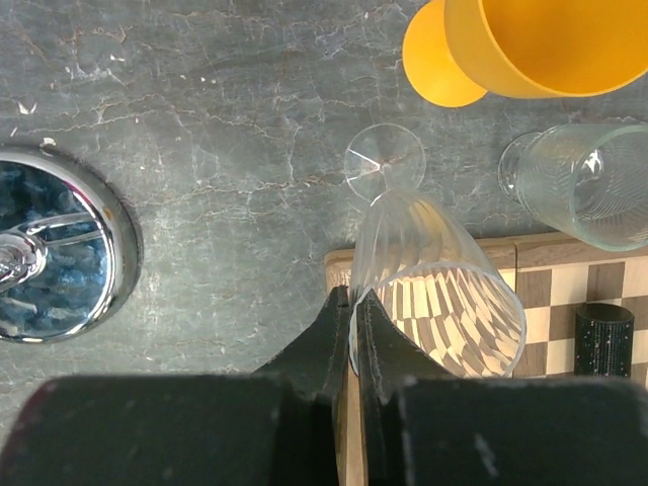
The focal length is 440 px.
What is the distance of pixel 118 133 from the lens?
32.1 centimetres

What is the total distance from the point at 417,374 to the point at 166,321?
1.038ft

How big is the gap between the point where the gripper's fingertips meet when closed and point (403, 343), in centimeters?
5.7

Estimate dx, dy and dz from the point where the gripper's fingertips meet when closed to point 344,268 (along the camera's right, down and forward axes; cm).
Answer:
(0.5, 0.2, 17.6)

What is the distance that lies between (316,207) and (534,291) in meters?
0.180

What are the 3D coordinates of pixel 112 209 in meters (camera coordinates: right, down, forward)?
(-0.150, -0.024, 0.324)

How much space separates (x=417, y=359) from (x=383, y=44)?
0.907 feet

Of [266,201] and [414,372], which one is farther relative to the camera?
[266,201]

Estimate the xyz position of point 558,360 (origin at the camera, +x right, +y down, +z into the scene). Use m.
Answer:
(0.191, 0.096, 0.341)

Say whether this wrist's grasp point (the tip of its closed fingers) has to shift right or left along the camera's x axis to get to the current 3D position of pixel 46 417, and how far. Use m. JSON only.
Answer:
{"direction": "left", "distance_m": 0.031}

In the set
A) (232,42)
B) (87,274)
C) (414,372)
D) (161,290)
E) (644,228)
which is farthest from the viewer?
(161,290)

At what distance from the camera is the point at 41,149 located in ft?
1.060

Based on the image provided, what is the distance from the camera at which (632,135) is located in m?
0.216

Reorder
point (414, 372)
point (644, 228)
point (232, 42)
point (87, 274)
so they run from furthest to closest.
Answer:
point (87, 274), point (232, 42), point (644, 228), point (414, 372)

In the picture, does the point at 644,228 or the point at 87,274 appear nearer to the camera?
the point at 644,228

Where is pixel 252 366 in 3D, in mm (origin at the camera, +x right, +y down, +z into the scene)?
(-58, 102, 368)

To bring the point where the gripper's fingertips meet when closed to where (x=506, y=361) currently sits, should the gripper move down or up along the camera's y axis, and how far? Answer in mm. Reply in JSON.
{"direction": "down", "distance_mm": 20}

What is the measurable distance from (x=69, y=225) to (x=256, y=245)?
5.05 inches

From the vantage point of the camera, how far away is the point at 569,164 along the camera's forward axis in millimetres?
222

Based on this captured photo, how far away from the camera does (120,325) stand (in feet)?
1.175

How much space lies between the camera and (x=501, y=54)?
0.501 ft

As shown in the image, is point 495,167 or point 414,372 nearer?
point 414,372

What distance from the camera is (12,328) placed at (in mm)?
337

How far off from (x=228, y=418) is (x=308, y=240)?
1.013 ft

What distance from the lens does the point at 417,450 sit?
0.100ft

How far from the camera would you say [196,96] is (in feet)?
1.031

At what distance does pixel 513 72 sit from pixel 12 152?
319 millimetres
